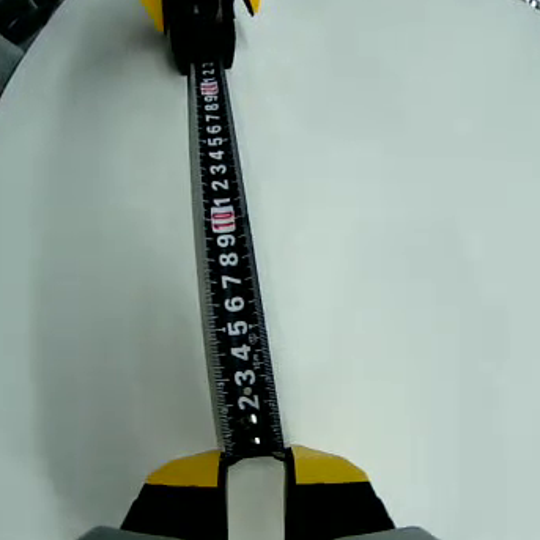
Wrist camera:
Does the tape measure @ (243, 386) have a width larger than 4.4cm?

No.

